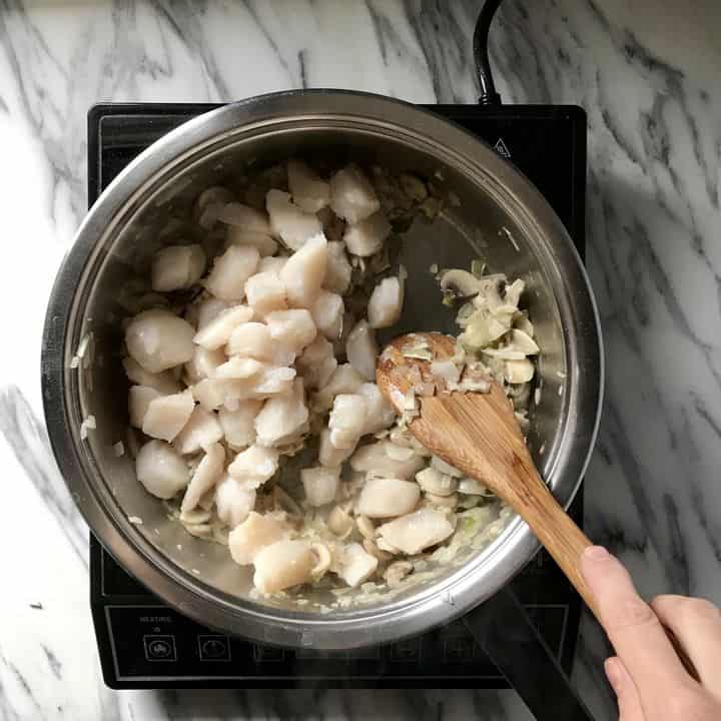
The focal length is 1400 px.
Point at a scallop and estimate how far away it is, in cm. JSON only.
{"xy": [417, 531], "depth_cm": 72.9}
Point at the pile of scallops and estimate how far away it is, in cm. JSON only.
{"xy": [285, 392], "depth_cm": 72.2}
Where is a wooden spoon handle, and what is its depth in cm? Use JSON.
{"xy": [568, 544], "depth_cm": 65.5}
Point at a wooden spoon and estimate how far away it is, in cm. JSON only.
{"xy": [487, 451], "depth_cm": 69.8}
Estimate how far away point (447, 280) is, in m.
0.765
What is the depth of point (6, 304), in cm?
76.8
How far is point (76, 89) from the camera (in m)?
0.776
